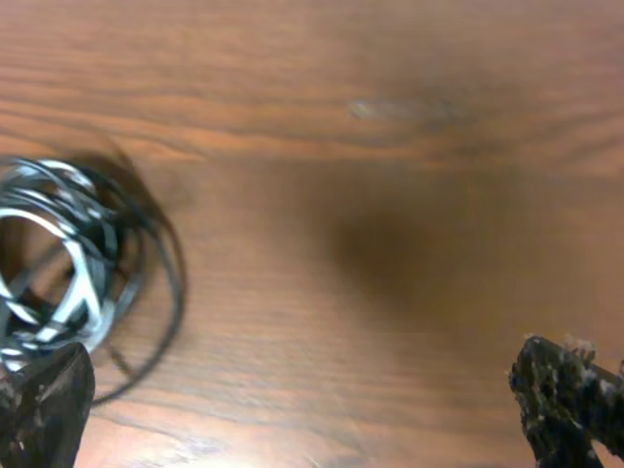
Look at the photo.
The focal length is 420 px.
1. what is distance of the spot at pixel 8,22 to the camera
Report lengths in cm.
32.7 cm from the camera.
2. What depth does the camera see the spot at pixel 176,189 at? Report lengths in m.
I'd estimate 0.287 m.
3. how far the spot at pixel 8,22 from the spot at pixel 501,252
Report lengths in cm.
I get 41.2 cm.
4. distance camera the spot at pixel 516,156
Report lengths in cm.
Estimated at 29.3 cm.
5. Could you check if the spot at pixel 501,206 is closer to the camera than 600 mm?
yes
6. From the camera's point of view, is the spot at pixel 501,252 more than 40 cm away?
no
